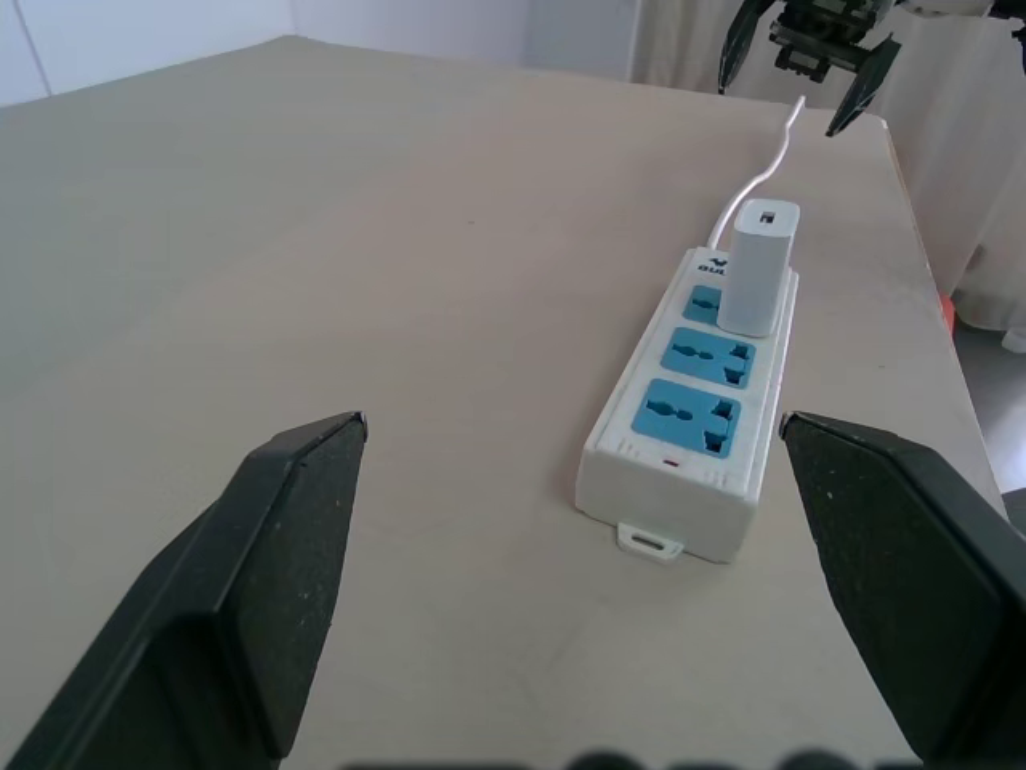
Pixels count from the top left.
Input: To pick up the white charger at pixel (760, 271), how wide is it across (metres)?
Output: approx. 0.023m
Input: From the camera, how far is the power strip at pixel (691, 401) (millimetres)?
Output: approx. 224mm
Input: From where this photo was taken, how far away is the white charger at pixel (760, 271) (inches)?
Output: approx. 9.6in
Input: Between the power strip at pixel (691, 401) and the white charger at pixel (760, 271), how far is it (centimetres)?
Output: approx. 6.3cm
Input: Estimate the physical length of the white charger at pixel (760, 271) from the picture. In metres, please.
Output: approx. 0.055m
